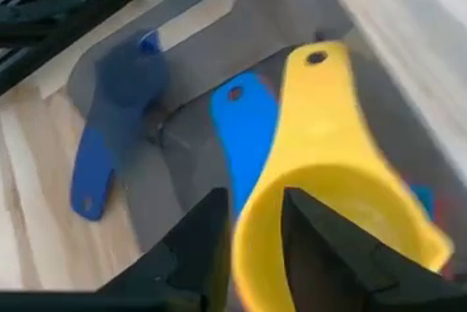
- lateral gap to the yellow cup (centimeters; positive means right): +3.5
